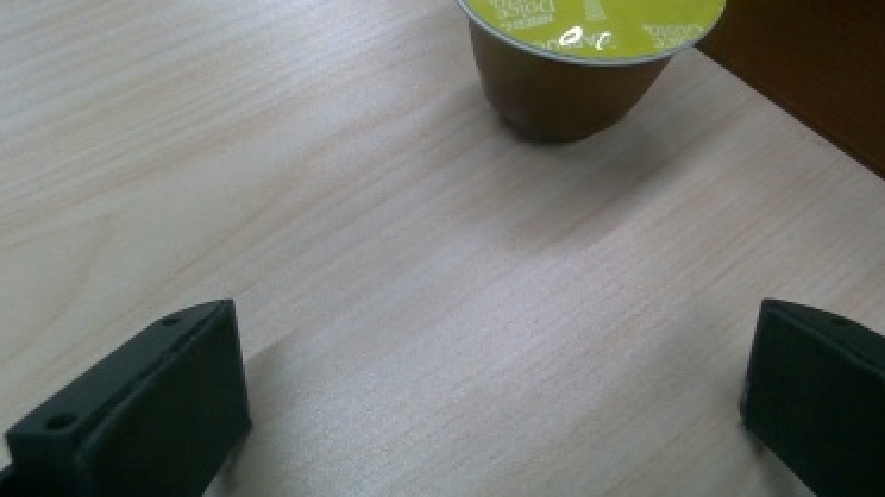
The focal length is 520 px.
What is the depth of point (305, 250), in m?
0.118
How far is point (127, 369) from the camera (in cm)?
6.5
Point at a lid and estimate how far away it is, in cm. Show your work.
Pixel: (595, 32)
Endpoints: (496, 33), (705, 33)
Size in the image = 705 - 496 = 209 px
Actual size: about 3.8 cm
Distance from the camera = focal length * actual size / size in the image = 520 * 3.8 / 209 = 9.5 cm
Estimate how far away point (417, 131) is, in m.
0.132
